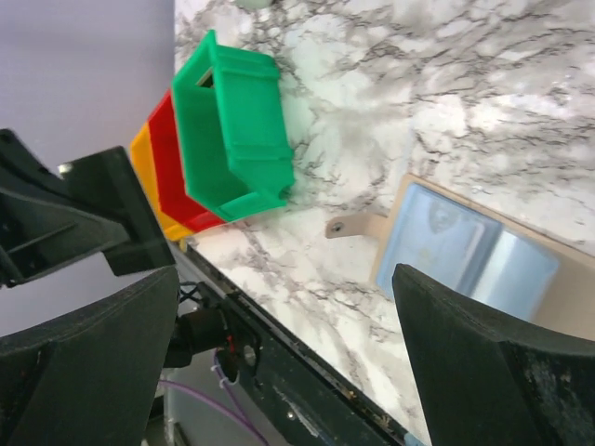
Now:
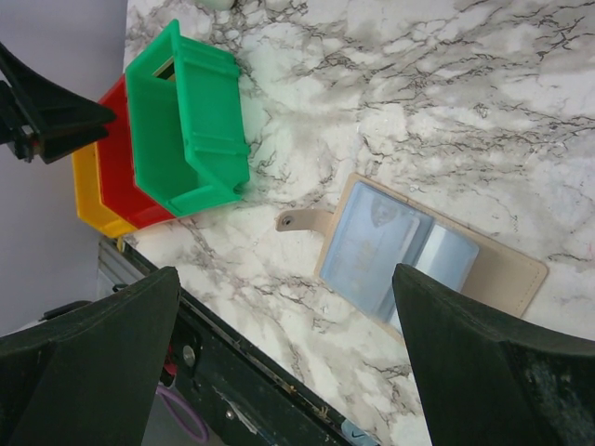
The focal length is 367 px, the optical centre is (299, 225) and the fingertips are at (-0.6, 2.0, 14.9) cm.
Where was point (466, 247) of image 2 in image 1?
[542, 259]
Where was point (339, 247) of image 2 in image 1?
[394, 255]
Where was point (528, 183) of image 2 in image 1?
out of view
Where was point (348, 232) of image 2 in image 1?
[403, 239]
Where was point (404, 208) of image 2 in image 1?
[466, 213]
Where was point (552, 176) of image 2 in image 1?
out of view
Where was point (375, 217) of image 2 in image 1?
[433, 223]
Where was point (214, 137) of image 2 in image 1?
[257, 143]
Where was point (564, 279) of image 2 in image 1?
out of view
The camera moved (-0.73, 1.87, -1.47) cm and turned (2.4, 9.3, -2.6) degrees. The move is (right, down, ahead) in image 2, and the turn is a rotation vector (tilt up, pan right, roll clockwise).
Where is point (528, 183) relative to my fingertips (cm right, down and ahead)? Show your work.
Same point in image 1: out of view, so can't triangulate
Depth by eye ~ 22.3 cm
Right of the camera ~ 14.1 cm
Down from the camera ~ -2.6 cm
From the fingertips = (right, down, depth) - fingertips = (14.1, -2.6, 22.3) - (-0.6, 2.0, 14.9) = (14.7, -4.6, 7.4) cm
Would closing now pinch that exact spot? no
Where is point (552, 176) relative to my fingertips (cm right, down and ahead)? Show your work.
Same point in image 1: out of view, so can't triangulate
Depth by eye ~ 21.4 cm
Right of the camera ~ 15.0 cm
Down from the camera ~ -2.9 cm
From the fingertips = (right, down, depth) - fingertips = (15.0, -2.9, 21.4) - (-0.6, 2.0, 14.9) = (15.6, -4.9, 6.5) cm
Would closing now pinch that exact spot? no
